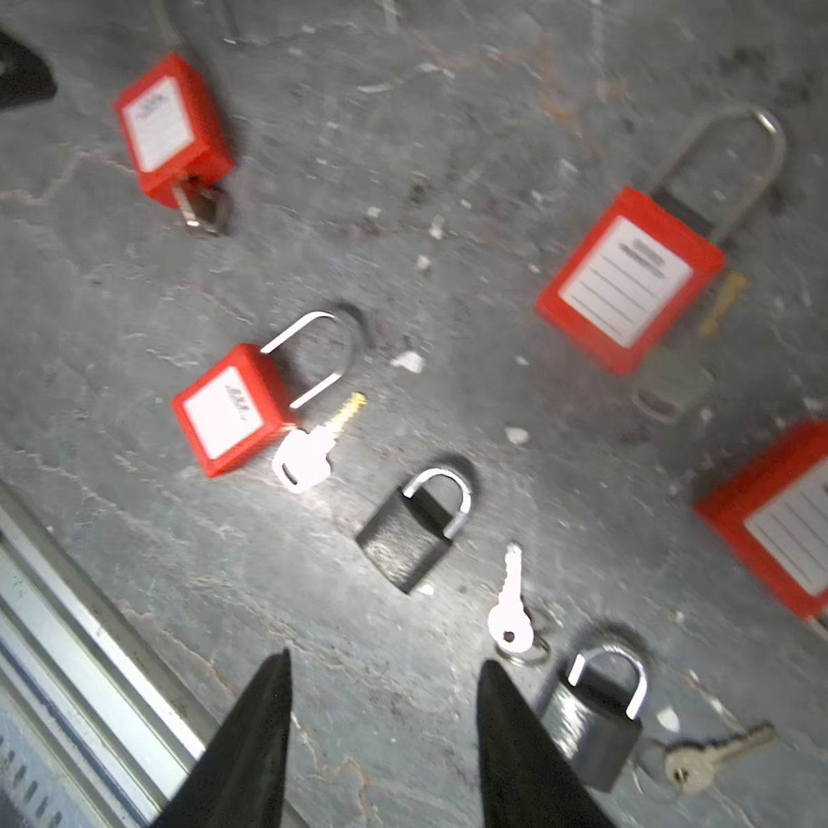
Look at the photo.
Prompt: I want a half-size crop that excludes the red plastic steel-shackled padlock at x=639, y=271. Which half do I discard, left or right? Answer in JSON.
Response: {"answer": "right"}

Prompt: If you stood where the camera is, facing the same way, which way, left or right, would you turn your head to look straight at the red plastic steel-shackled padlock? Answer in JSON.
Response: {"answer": "right"}

